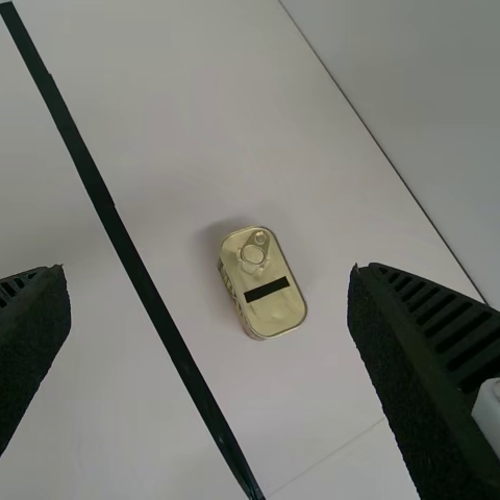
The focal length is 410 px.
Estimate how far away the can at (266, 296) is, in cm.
37.0
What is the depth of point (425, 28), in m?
0.359
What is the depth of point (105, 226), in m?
0.414
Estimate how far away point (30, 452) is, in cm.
34.8
